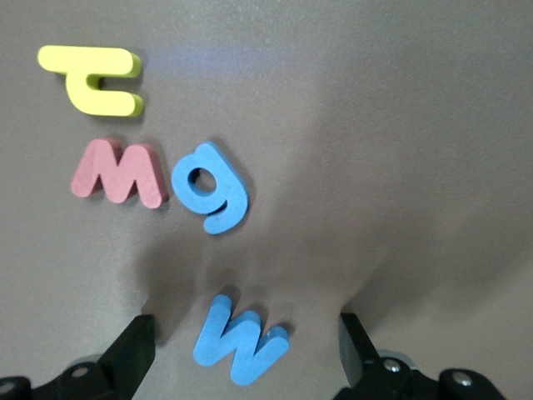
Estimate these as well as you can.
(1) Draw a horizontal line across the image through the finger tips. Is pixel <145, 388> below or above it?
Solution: below
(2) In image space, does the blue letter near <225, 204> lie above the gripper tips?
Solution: yes
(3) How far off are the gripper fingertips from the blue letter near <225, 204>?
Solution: ~6.8 centimeters
